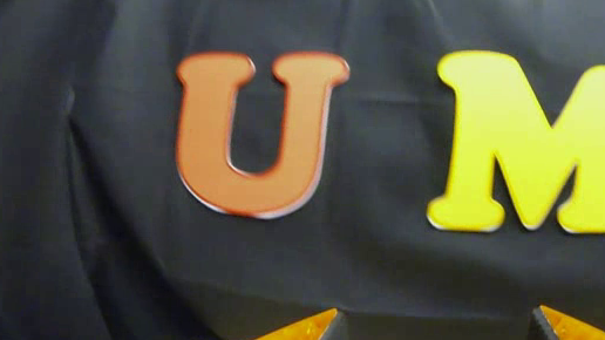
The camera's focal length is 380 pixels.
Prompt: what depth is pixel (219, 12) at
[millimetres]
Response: Depth: 677 mm.

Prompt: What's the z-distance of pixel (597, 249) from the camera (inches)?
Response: I'd estimate 16.7 in.

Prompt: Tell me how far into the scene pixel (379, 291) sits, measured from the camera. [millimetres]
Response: Depth: 547 mm.

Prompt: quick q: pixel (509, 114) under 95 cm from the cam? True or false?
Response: true

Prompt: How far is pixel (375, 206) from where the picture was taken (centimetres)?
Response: Roughly 54.8 cm from the viewpoint.

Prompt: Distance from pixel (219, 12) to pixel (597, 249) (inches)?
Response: The distance is about 32.5 in.

